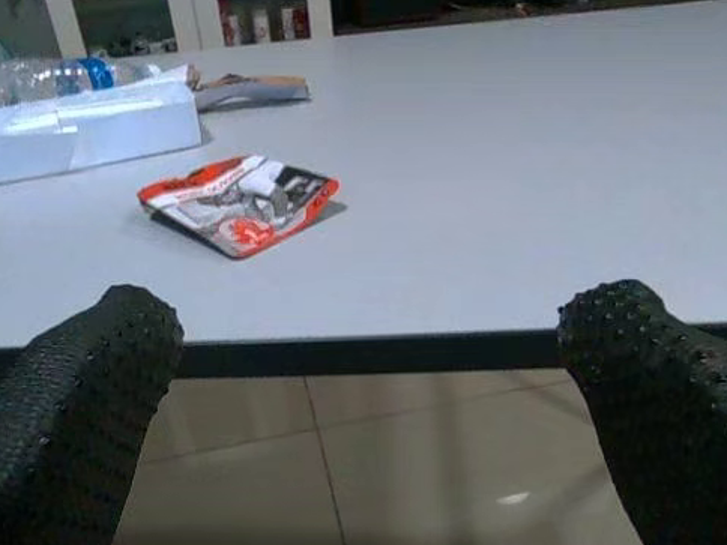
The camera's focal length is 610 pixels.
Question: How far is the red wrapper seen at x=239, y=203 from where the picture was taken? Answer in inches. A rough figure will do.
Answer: 12

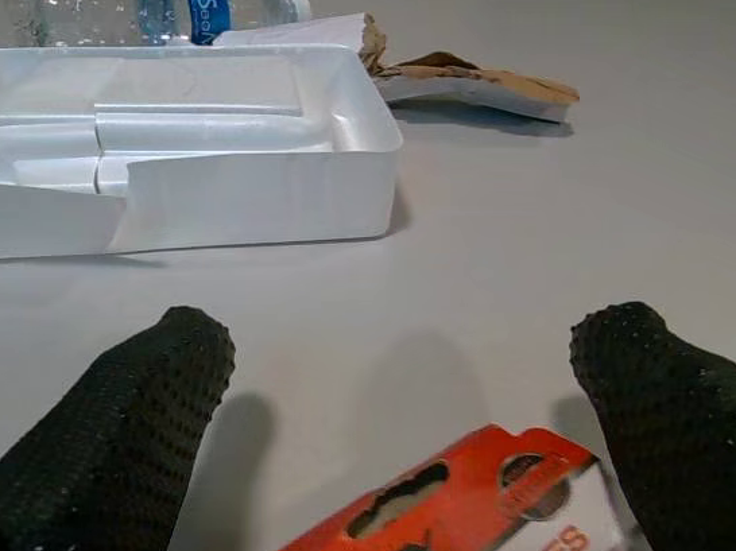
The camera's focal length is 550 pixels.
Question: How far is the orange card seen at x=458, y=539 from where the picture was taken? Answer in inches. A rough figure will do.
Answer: 4

